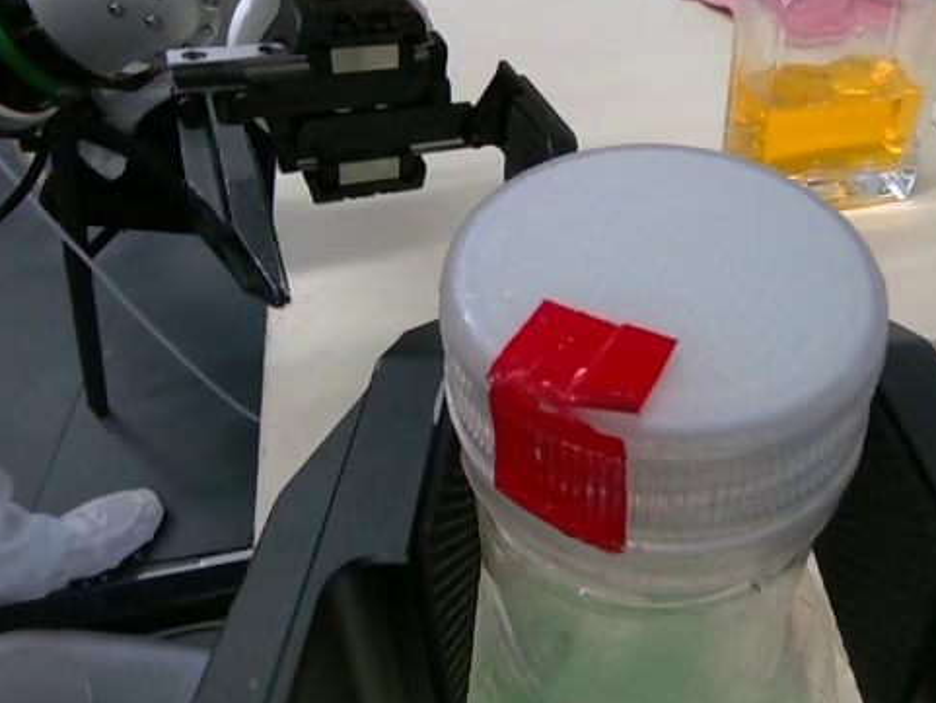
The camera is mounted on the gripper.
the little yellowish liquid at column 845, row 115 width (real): 5.5 cm
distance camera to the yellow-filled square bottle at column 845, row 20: 34.6 cm
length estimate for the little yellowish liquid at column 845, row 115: 9.3 cm
